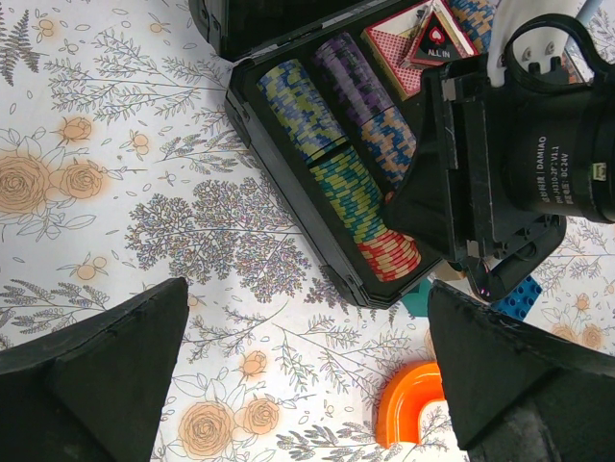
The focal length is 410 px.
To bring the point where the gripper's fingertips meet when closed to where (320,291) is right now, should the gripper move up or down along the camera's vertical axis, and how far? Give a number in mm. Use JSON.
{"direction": "down", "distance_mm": 30}

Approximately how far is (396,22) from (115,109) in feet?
0.773

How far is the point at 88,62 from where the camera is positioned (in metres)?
0.317

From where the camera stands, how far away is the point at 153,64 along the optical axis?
1.091ft

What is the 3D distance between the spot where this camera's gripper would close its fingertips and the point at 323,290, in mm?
200

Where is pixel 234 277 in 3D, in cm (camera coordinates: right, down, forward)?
(-5.7, 3.7, 32.5)

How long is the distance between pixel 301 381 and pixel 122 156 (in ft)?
0.731

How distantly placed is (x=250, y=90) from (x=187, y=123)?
6.6cm

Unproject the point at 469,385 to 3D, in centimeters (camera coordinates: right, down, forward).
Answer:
(4.2, 4.0, 10.6)

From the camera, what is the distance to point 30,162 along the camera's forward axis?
0.963 ft

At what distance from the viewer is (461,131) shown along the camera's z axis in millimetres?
195

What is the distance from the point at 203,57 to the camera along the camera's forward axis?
0.347 meters

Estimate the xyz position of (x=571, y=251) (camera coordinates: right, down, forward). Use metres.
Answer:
(0.287, 0.023, 0.443)

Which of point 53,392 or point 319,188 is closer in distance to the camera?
point 53,392

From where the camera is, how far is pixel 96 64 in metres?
0.319

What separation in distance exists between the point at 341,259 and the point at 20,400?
24.9 centimetres

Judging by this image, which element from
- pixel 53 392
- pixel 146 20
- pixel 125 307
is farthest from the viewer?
pixel 146 20

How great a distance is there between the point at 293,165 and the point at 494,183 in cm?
14.8

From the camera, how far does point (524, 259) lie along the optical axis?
369 mm

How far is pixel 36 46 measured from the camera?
30.7 centimetres

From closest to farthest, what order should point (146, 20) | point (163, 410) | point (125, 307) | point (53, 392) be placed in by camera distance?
point (53, 392) → point (125, 307) → point (163, 410) → point (146, 20)

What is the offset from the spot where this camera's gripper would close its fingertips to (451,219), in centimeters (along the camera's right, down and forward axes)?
(7.5, -2.6, 6.3)

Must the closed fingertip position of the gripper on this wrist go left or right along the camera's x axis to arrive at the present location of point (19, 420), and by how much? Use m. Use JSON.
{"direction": "left", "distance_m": 0.043}

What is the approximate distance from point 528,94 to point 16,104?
0.331 metres

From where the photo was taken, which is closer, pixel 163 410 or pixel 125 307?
pixel 125 307

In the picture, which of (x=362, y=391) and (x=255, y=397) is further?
(x=362, y=391)

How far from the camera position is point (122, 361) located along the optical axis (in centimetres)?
9.7
